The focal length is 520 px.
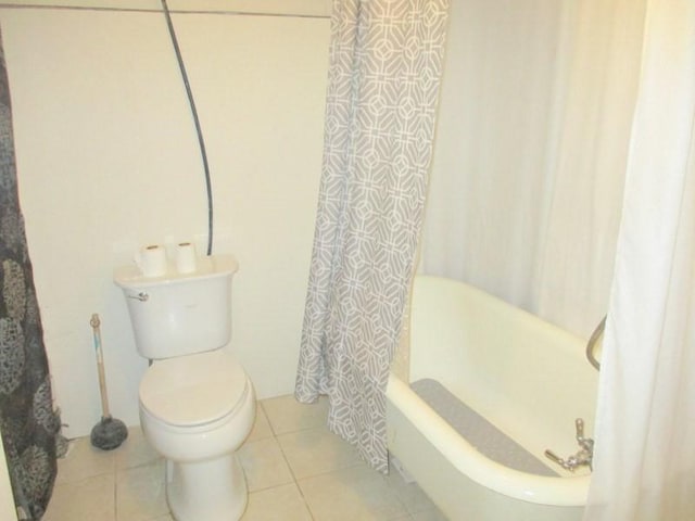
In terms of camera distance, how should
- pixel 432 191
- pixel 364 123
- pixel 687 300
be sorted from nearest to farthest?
pixel 687 300, pixel 364 123, pixel 432 191

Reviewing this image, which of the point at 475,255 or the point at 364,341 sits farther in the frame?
the point at 475,255

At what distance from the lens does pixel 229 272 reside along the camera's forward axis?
82.7 inches

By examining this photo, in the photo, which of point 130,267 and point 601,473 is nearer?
point 601,473

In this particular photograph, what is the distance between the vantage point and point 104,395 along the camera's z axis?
2234 millimetres

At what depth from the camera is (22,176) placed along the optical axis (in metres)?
1.94

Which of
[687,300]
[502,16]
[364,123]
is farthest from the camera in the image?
[502,16]

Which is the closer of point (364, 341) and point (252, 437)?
point (364, 341)

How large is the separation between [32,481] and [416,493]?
1367mm

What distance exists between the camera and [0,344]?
60.1 inches

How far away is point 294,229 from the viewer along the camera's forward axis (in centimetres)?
241

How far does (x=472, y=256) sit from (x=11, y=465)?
6.31ft

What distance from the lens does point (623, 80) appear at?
160 centimetres

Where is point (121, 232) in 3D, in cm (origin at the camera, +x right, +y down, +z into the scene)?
(-93, -11, 213)

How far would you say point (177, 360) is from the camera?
6.78ft

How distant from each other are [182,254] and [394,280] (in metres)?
0.88

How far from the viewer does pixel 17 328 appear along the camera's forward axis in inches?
64.7

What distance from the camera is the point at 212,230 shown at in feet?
7.41

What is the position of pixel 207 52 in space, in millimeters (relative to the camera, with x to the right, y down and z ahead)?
(-552, -822, 2051)

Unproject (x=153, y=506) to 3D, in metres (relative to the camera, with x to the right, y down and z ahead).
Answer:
(-0.73, 0.93, 1.95)

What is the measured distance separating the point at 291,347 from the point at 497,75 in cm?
158

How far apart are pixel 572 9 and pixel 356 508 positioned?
76.1 inches

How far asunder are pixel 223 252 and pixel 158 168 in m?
0.45
